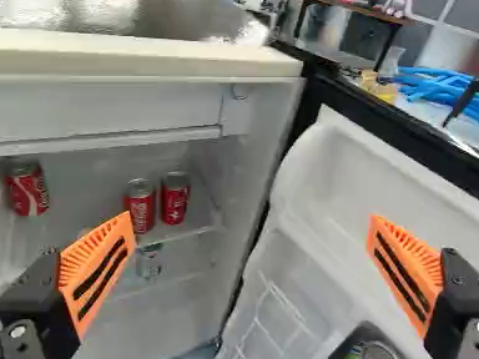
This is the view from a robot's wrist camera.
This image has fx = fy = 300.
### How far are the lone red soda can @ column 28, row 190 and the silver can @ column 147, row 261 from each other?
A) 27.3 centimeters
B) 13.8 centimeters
A)

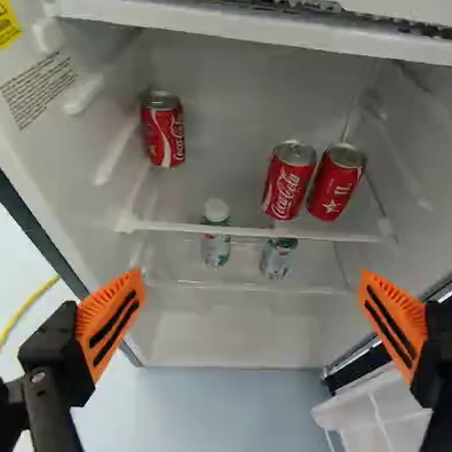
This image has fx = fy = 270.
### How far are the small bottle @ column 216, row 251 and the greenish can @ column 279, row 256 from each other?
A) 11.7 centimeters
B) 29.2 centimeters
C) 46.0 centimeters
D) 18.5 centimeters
A)

